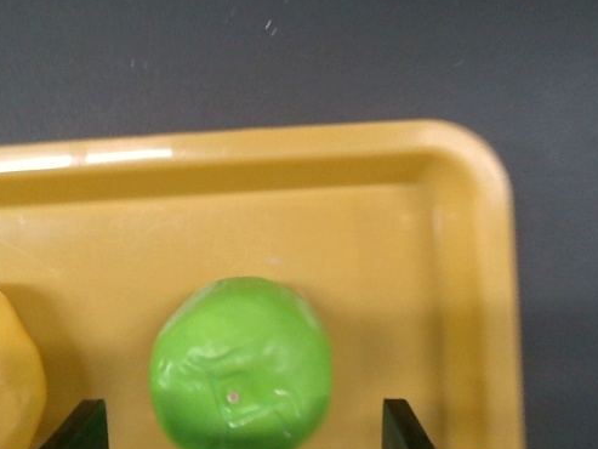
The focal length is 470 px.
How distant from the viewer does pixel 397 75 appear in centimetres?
24.2

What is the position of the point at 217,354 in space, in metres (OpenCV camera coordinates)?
(-0.030, 0.049, 0.171)

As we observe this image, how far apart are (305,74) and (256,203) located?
6.9cm

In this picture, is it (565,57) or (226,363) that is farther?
(565,57)

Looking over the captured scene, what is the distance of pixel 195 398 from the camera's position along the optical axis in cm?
16.9

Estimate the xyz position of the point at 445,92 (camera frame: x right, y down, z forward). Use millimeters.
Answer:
(73, -66, 244)

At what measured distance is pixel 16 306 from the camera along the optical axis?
22.1cm

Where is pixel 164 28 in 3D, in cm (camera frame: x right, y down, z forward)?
(-6.8, -9.8, 23.5)

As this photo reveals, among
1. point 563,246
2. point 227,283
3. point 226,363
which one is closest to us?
point 226,363

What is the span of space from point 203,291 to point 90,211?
7.5cm

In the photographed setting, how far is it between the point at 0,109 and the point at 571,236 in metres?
0.294

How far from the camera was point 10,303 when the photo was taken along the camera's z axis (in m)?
0.201

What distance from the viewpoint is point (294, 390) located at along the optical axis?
174mm

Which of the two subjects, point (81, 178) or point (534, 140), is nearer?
point (81, 178)

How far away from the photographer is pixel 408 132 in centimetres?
20.7

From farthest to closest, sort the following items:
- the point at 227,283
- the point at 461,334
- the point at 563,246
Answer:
the point at 563,246 → the point at 461,334 → the point at 227,283

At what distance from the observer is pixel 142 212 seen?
228 mm

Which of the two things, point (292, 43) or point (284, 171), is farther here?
point (292, 43)

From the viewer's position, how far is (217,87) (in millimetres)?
236

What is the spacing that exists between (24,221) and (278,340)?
0.473 ft

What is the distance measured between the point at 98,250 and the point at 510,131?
0.702ft

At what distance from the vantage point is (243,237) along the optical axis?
0.231m

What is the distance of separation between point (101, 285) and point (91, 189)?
0.048 m
